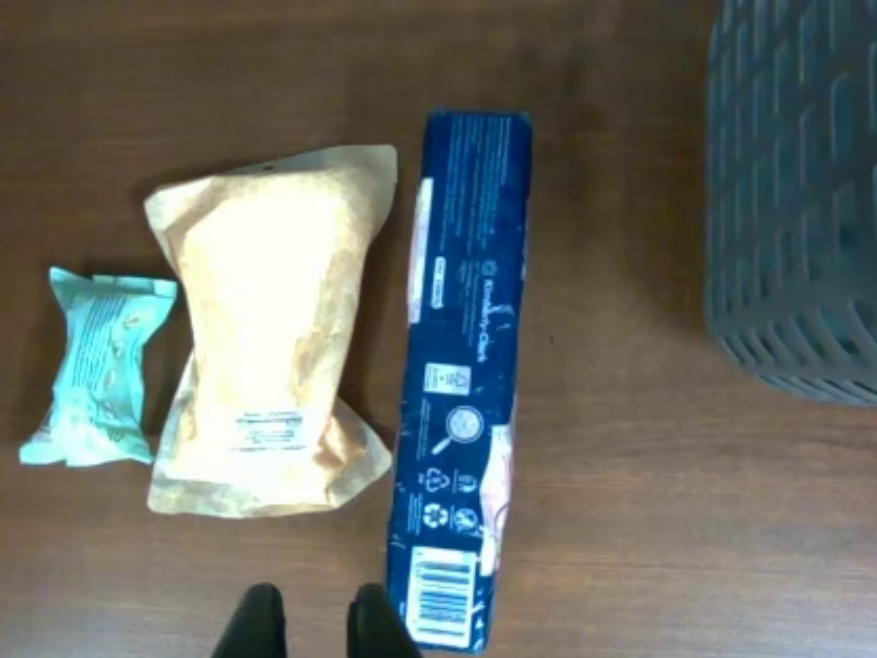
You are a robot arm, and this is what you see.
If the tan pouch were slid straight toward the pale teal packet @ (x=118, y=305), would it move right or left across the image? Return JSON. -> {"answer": "left"}
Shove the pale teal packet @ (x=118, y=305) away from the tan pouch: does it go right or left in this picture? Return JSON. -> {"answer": "left"}
